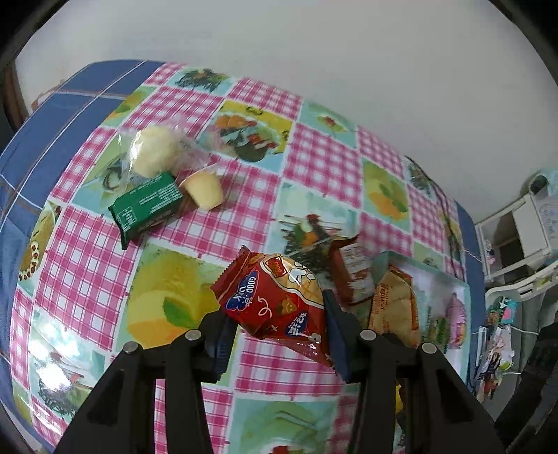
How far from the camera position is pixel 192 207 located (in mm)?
217

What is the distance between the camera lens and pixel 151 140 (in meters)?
0.173

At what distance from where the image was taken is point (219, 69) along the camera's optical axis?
30.3 cm

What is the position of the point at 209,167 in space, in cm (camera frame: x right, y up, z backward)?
(-6.6, 6.9, -18.9)

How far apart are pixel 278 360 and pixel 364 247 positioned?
0.603 ft

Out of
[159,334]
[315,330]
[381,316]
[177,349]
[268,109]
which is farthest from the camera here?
[268,109]

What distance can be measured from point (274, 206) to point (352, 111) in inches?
11.39

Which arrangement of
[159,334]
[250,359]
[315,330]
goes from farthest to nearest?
[250,359] > [159,334] > [315,330]

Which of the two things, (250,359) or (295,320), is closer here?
(295,320)

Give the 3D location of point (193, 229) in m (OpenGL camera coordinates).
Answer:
(-0.086, 0.011, -0.208)

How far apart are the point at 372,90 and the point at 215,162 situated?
32.6 cm

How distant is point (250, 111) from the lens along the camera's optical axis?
29.0 centimetres

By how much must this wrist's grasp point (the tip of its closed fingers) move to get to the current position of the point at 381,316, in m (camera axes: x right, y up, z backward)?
(0.077, -0.022, -0.008)

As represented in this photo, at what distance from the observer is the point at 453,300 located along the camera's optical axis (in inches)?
11.34

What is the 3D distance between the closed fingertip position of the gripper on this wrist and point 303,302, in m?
0.036

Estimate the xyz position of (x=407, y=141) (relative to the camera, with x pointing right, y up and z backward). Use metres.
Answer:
(0.293, 0.221, -0.382)

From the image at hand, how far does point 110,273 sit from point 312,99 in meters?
0.430

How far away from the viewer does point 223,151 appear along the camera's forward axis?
0.822 feet

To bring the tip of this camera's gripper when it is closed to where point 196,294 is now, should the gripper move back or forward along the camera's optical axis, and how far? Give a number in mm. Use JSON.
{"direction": "forward", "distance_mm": 57}

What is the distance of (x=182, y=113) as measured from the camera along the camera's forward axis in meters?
0.250

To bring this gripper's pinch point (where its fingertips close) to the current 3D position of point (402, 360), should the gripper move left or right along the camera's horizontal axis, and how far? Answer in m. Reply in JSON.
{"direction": "right", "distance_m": 0.046}

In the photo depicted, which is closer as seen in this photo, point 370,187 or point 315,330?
point 315,330

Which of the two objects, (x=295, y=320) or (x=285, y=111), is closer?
(x=295, y=320)

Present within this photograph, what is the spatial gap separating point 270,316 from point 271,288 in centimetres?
1.4

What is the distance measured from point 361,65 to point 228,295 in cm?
41.9

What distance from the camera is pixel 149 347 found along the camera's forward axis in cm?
15.4

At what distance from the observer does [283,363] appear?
0.190 metres
